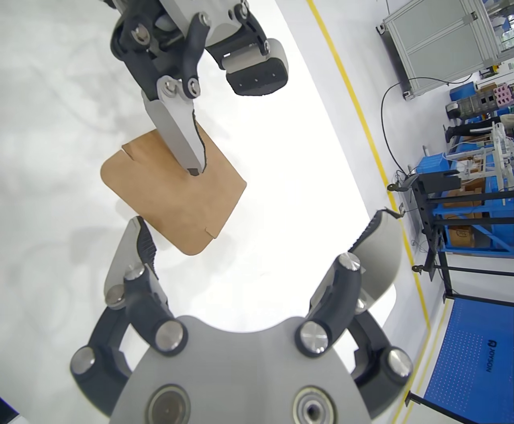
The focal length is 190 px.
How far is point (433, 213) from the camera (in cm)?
212.5
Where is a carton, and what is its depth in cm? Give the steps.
Pixel: (160, 200)
Opposite edges: (136, 138), (223, 226)
Apparent size = sqrt((223 - 136)**2 + (226 - 138)**2) = 124 px
Real size ~ 8.6 cm
Depth = focal length * real size / apparent size = 190 * 8.6 / 124 = 13.2 cm
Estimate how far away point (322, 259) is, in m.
0.360
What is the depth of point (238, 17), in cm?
12.0
